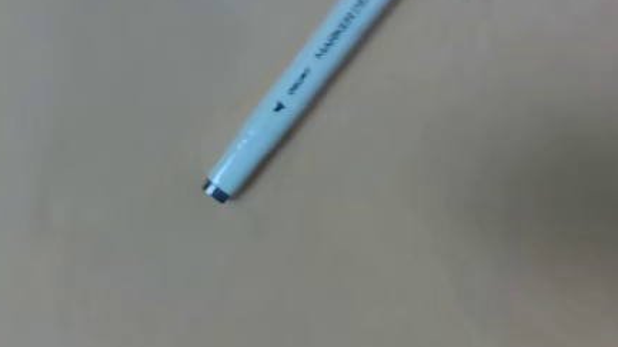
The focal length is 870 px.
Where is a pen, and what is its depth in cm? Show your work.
Pixel: (336, 39)
Edge pixels: (319, 25), (353, 52)
Size in the image = √((353 − 319)² + (52 − 25)²) = 43 px
True size ≈ 1.6 cm
Depth = focal length × true size / size in the image = 870 × 1.6 / 43 = 32.4 cm
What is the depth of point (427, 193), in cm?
34.3
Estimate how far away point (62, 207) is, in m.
0.36
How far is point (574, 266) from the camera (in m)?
0.34
